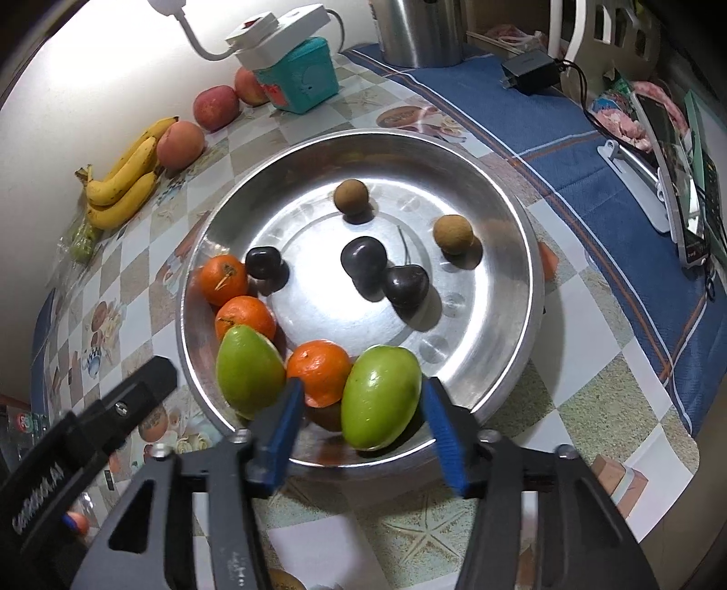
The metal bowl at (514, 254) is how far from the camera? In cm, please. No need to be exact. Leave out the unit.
14
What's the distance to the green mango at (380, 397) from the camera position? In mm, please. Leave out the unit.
119
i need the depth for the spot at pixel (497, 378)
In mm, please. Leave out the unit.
114
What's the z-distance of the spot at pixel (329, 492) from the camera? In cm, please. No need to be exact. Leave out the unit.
14
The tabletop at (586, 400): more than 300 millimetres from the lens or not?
nope
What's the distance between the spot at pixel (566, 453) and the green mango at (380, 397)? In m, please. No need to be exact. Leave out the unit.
0.08
